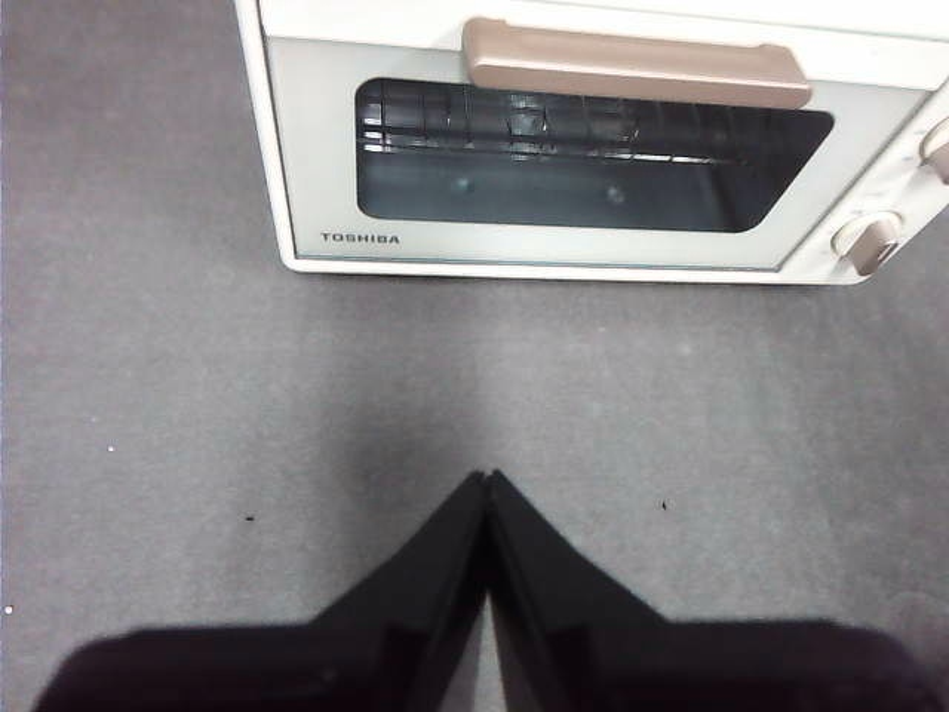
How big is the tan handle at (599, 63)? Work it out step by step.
Real size ≈ 13.2 cm
Edges: (464, 51), (805, 82)
Apparent size = √((805 − 464)² + (82 − 51)²) = 342 px
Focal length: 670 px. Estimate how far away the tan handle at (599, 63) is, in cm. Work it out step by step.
Depth = focal length × real size ÷ apparent size = 670 × 13.2 ÷ 342 = 25.9 cm
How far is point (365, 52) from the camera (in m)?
0.265
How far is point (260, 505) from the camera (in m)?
0.338
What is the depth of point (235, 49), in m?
0.498
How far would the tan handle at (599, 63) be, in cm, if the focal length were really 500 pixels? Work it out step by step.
Depth = focal length × real size ÷ apparent size = 500 × 13.2 ÷ 342 = 19.3 cm
